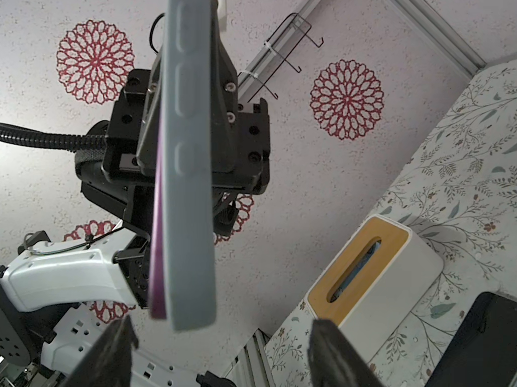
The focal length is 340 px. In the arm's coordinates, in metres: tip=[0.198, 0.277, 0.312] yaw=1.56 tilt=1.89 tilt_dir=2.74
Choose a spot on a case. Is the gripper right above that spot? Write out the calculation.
Case: pixel (192, 301)
Where the gripper would land: below the picture
Gap right in the picture: about 0.011 m
Gap up in the picture: about -0.030 m, ignoring height (the point only appears above the landing spot because of the viewpoint)
Picture right, in the arm's axes = (cos(yaw), sin(yaw)) = (cos(1.56), sin(1.56)) = (0.011, 1.000)
Picture up, in the arm's axes = (-sin(yaw), cos(yaw)) = (-1.000, 0.011)
Move = gap right * picture right + gap up * picture up = 0.011 * (0.011, 1.000) + (-0.030) * (-1.000, 0.011) = (0.030, 0.011) m
Goal = tip + move = (0.198, 0.277) + (0.030, 0.011) = (0.228, 0.288) m
Distance to move = sqrt(0.030^2 + 0.011^2) = 0.032 m
Lined up (within 0.02 m)? 0.032 >= 0.02, so no
